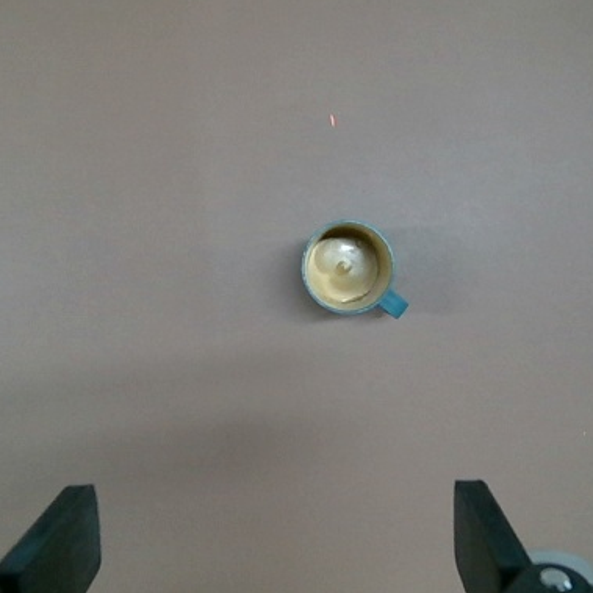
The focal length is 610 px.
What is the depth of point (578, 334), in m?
0.616
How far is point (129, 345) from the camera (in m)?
0.623
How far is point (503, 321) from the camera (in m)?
0.618
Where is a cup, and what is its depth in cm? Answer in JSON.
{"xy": [349, 266], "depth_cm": 62.1}
